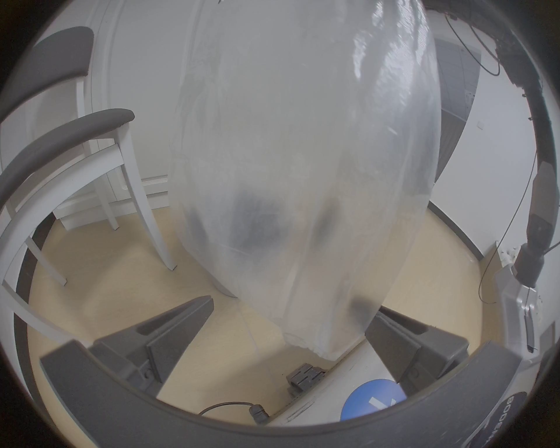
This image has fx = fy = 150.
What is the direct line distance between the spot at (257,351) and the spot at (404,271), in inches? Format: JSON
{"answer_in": 28.8}

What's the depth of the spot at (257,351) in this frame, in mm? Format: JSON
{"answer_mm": 306}

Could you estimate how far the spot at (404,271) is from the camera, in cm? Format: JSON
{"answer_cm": 58.6}

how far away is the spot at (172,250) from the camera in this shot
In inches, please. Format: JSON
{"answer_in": 18.0}

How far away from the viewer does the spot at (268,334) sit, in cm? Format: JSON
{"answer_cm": 34.5}

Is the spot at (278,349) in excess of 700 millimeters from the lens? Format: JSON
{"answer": false}

